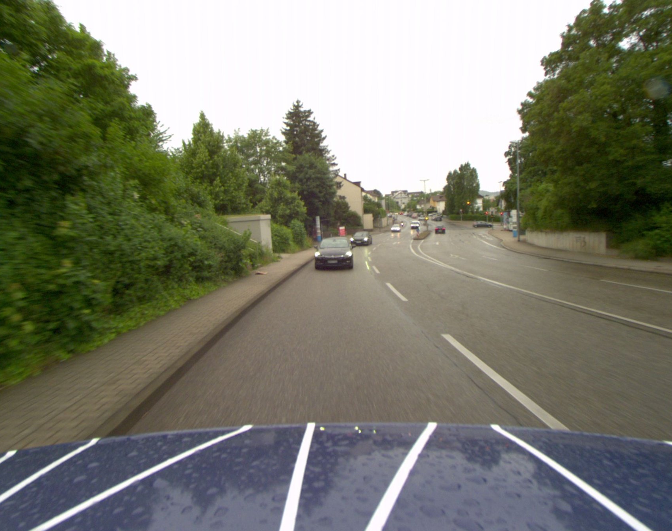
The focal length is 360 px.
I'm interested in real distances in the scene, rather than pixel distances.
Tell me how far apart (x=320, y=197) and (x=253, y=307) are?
36012mm

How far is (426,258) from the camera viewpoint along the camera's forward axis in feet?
76.6

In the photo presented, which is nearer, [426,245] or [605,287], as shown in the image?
[605,287]

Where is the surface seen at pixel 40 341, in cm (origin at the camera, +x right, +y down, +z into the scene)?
(-363, 92, 419)

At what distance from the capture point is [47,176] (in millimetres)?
4403

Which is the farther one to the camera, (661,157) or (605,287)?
(661,157)

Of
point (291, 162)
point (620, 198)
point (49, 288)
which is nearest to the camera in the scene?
point (49, 288)

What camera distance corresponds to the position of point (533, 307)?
27.7 ft

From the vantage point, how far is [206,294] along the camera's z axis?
9.69 metres

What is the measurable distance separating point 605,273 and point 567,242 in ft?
34.9

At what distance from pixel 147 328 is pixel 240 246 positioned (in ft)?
22.0

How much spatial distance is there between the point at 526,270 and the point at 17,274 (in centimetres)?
1705

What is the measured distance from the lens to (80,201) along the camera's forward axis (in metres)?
5.81

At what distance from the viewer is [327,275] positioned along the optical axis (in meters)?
15.2

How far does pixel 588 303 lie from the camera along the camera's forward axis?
8.81 metres

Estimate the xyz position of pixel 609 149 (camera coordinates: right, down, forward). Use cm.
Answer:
(1308, -566, 1799)

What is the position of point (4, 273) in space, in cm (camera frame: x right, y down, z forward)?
(-362, 9, 365)

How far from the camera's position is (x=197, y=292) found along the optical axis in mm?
9255

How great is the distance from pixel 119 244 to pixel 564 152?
66.7 ft

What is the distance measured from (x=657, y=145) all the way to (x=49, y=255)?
22.1 m

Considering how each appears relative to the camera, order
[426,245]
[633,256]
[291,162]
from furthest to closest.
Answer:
[291,162] → [426,245] → [633,256]

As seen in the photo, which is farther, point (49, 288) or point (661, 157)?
point (661, 157)

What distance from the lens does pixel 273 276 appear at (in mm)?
14117
